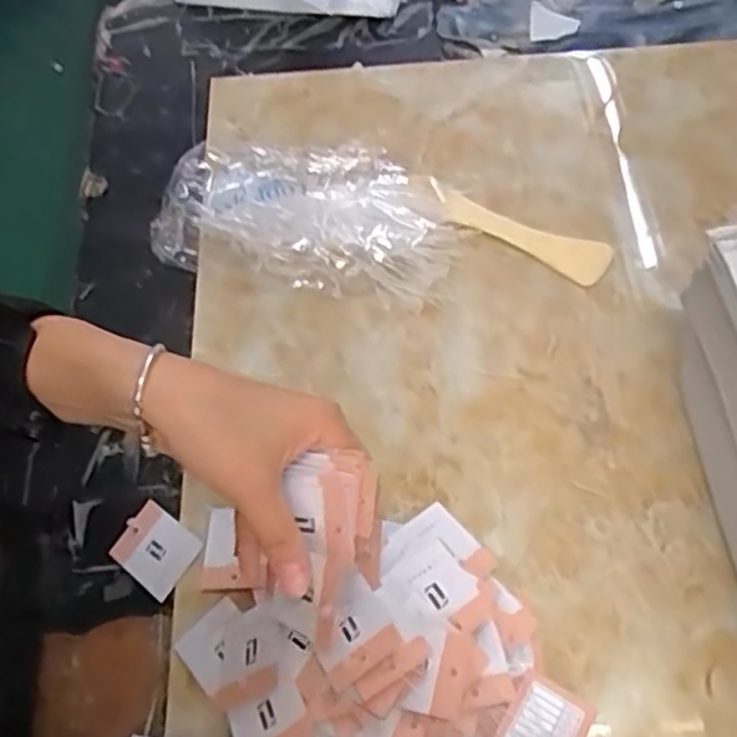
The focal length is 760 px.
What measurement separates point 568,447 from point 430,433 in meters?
0.081

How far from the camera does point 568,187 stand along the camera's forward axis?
21.44 inches

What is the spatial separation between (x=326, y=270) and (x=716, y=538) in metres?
0.279

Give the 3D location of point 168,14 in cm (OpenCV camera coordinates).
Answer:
(-17.7, -31.4, 67.6)

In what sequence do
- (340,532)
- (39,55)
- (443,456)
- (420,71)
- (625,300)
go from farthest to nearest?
(39,55) → (420,71) → (625,300) → (443,456) → (340,532)

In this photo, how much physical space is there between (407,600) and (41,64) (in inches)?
80.22

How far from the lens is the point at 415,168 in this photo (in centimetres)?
54.5

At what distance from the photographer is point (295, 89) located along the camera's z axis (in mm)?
602

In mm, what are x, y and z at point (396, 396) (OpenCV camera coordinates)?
(17, 17, 472)

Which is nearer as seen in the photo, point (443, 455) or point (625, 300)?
point (443, 455)

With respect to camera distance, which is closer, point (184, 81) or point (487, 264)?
point (487, 264)

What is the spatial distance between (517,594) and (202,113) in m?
0.442

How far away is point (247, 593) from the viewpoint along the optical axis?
409 mm

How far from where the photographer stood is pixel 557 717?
0.376 m

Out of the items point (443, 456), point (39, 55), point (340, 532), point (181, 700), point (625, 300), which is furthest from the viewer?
point (39, 55)

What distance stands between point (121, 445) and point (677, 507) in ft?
1.092

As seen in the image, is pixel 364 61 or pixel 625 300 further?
pixel 364 61

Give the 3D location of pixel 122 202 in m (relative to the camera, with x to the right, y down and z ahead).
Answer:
(-0.185, -0.125, 0.573)

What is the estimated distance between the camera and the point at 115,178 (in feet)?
1.896

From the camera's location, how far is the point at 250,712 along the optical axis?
0.365 metres

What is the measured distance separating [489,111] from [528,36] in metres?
0.121

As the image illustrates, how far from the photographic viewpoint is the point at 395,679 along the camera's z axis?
1.155ft

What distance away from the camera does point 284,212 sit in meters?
0.500
